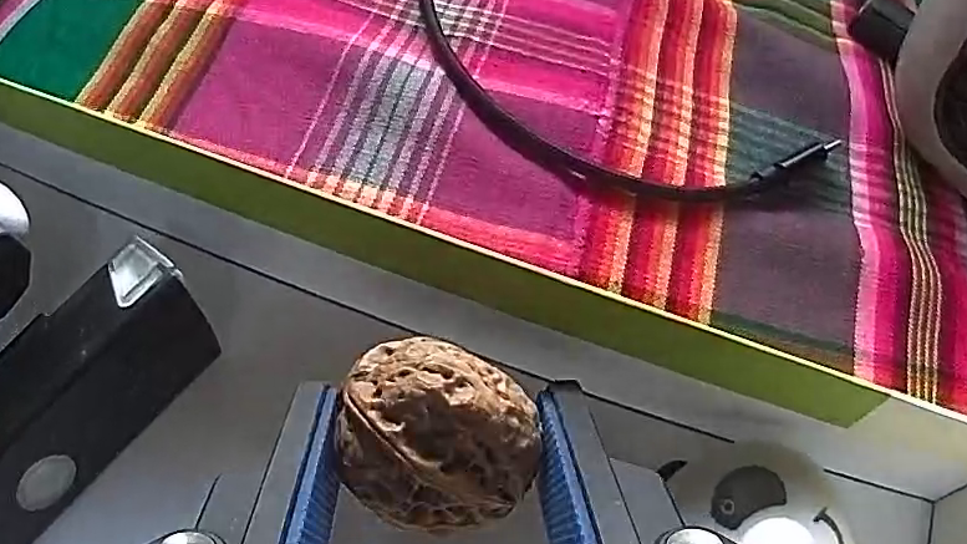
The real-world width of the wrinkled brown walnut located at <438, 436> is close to 29 mm.
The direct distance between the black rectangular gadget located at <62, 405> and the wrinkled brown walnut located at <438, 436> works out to 61 mm.
